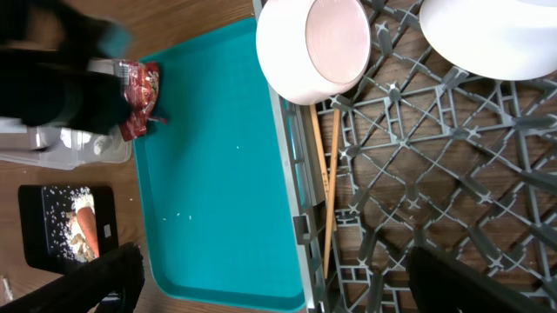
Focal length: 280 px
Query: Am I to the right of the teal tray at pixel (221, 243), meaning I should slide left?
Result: yes
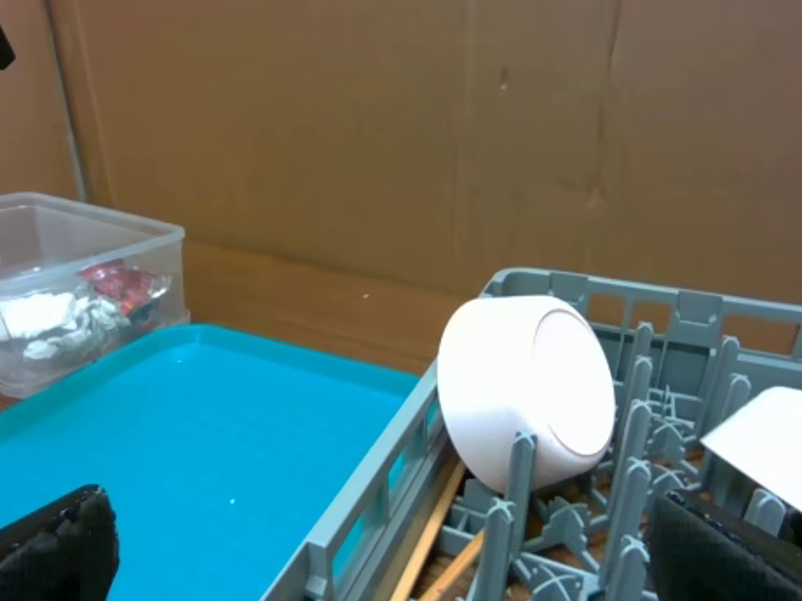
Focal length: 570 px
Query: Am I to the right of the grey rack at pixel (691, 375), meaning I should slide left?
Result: no
